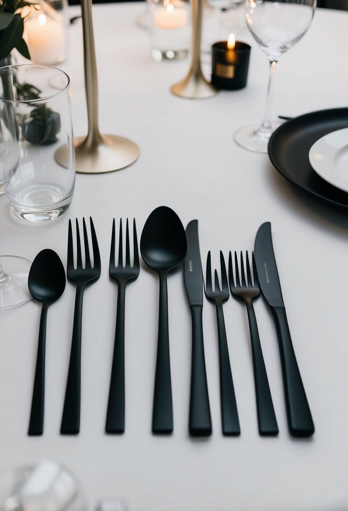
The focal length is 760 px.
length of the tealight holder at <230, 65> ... 2.7 in
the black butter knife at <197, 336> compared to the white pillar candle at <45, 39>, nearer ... the black butter knife
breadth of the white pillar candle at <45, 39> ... 2.7 in
